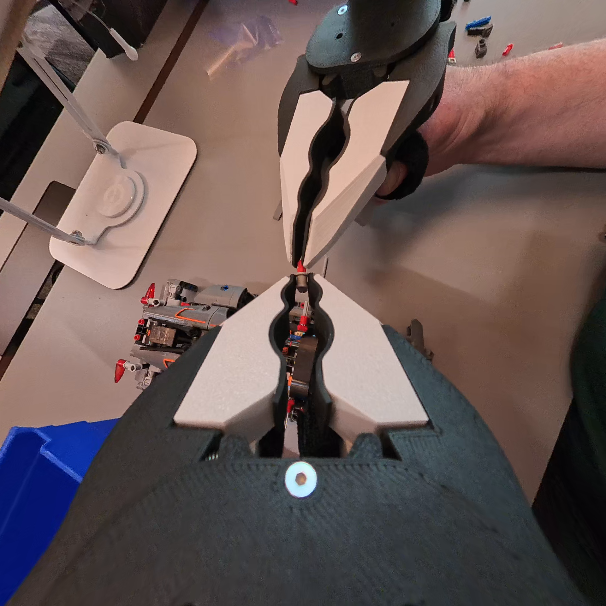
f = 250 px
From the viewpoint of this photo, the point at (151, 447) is 5.8 centimetres away.
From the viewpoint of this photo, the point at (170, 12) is 40.6 centimetres away.
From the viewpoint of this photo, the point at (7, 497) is 20.9 centimetres away.
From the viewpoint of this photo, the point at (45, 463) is 22.4 centimetres away.
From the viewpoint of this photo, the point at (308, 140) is 14.1 centimetres away.
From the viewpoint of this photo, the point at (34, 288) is 36.4 centimetres away.
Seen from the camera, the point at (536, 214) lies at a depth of 23.7 centimetres.
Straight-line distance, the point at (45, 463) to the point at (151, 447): 27.7 centimetres.
